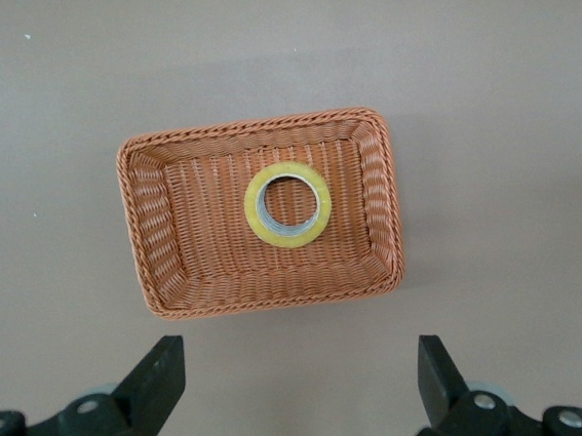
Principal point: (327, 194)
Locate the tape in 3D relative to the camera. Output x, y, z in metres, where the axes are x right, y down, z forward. (-0.068, 0.051, 0.523)
